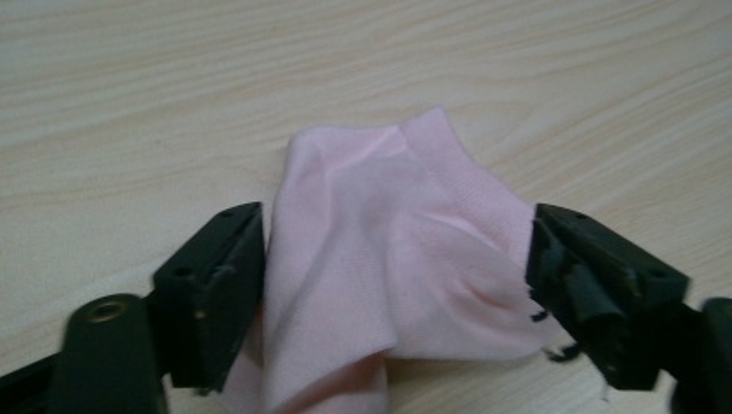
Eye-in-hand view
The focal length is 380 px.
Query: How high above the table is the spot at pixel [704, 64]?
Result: approximately 0 millimeters
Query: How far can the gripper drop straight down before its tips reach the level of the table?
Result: approximately 15 millimeters
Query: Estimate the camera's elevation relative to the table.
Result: approximately 120 millimeters
